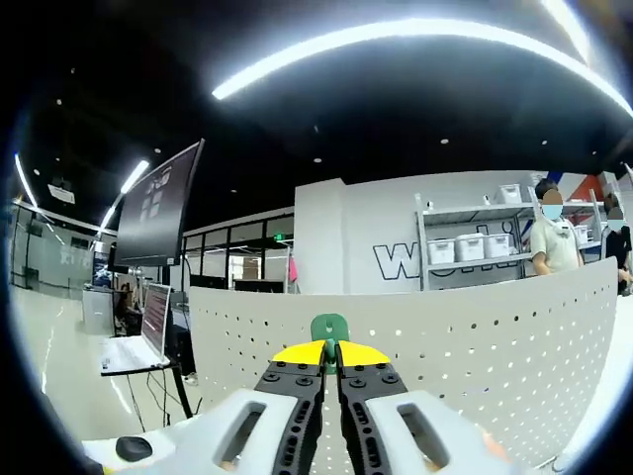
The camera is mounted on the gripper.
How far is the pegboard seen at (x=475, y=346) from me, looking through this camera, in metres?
0.145 m.
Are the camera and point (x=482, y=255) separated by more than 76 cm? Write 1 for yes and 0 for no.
1
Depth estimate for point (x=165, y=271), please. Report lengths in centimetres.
58.2 cm.
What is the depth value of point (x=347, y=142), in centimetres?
224.2 cm.
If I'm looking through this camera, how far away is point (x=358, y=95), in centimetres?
155.9 cm.
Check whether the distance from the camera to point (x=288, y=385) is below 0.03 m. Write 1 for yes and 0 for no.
0
